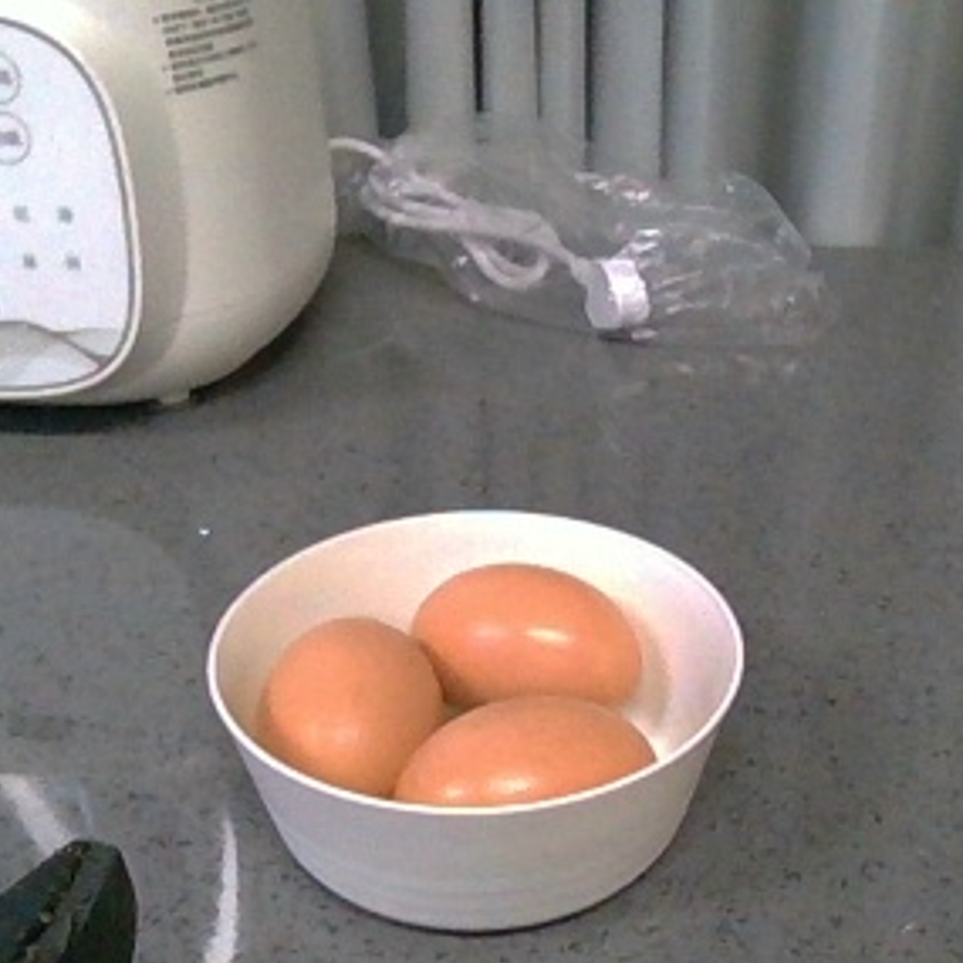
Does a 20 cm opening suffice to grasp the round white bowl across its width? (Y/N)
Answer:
Y
